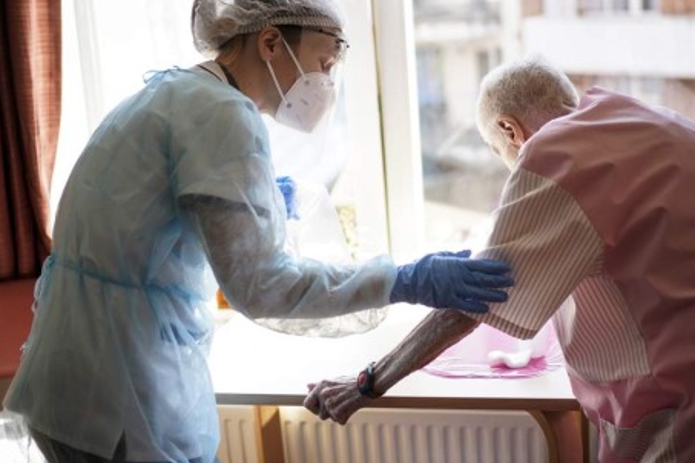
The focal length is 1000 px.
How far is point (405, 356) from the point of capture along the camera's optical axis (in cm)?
168

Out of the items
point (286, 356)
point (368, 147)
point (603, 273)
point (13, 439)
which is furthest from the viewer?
point (368, 147)

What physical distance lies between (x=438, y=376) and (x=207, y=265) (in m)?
0.62

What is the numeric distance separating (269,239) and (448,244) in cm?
137

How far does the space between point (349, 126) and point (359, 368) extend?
79 centimetres

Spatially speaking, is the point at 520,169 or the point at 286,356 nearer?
the point at 520,169

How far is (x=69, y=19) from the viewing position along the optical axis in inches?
106

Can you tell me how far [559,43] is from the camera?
2.64 m

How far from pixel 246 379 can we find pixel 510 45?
117 cm

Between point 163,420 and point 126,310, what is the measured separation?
0.64 feet

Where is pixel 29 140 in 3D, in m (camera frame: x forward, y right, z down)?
(2.62, -0.82, -0.24)

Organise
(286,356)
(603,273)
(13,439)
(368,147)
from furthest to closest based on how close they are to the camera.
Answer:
(368,147) > (286,356) > (13,439) > (603,273)

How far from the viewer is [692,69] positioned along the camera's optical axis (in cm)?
257

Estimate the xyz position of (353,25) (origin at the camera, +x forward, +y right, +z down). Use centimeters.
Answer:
(266, 2, -54)

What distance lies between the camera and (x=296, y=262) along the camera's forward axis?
1.59 metres

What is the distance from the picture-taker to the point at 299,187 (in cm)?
201

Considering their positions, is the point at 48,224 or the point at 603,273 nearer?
the point at 603,273

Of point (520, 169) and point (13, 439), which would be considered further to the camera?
point (13, 439)

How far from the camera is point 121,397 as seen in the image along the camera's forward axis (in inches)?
63.8

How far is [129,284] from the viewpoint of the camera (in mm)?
1620

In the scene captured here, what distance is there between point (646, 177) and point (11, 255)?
1851mm

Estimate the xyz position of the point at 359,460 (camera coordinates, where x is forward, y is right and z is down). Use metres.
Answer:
(2.64, 0.03, 0.60)

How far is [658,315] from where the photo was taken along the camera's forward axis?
146 centimetres
